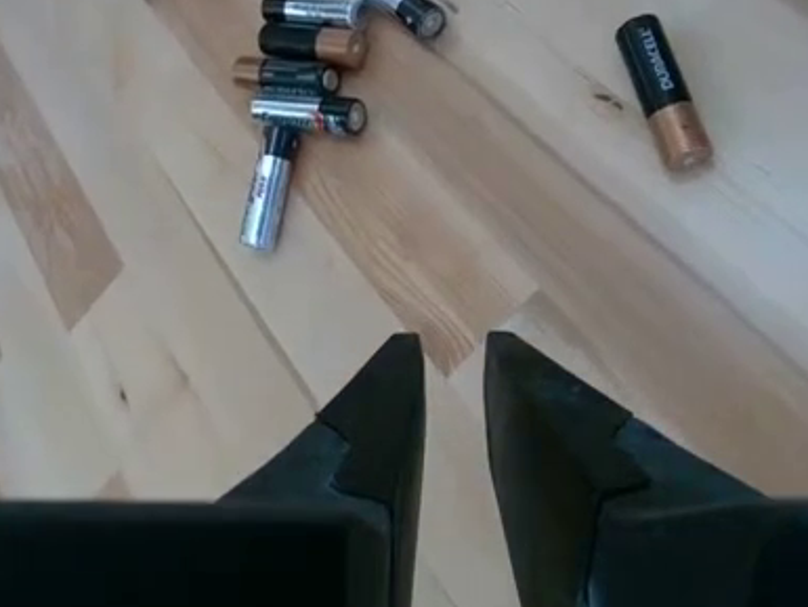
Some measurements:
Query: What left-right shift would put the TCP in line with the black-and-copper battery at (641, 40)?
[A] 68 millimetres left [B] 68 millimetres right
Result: B
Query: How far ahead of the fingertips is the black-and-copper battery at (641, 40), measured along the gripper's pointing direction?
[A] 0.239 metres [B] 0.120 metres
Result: B
